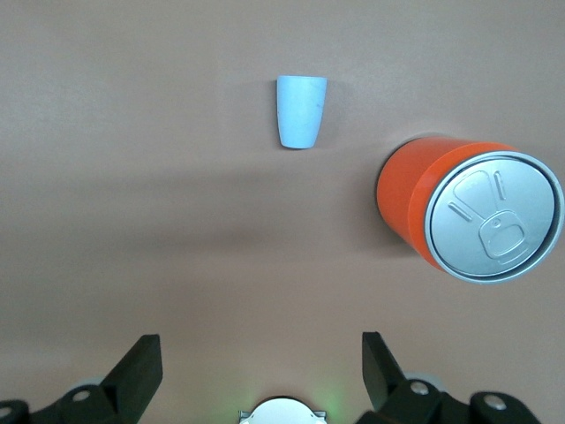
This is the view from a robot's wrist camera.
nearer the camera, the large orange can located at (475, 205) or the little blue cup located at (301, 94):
The large orange can.
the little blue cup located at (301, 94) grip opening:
6.9 centimetres.
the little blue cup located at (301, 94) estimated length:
10.6 centimetres.
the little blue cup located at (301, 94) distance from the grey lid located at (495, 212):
29.8 centimetres.
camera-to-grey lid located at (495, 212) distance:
40.0 centimetres.
